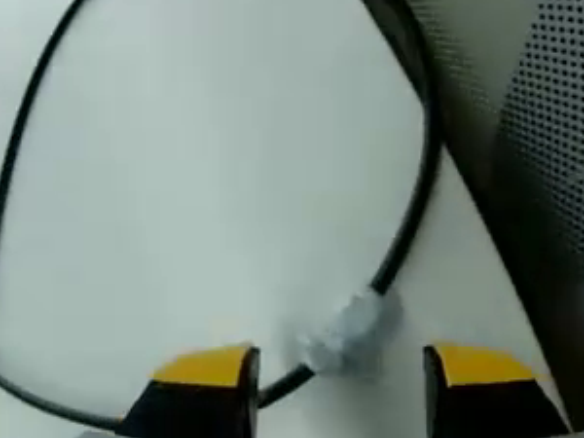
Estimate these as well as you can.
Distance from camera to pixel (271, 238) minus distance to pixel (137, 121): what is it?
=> -25 mm
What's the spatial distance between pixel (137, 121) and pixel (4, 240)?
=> 105 mm
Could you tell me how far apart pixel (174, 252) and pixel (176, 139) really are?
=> 49 mm
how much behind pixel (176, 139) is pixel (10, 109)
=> 35 mm
